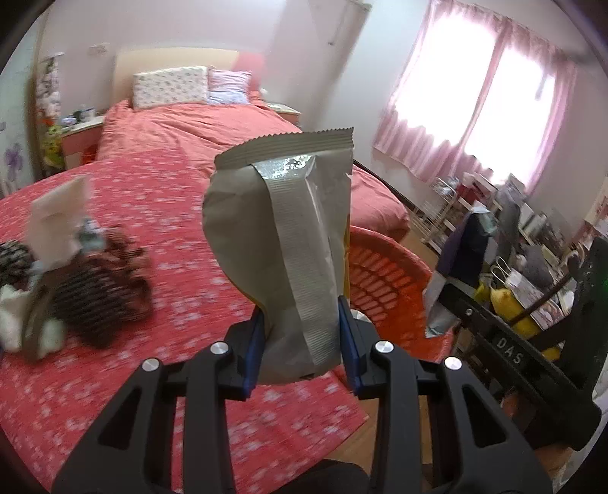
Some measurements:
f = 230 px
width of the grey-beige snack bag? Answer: ~0.060 m
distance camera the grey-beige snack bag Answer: ~0.085 m
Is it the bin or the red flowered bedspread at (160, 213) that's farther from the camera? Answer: The bin
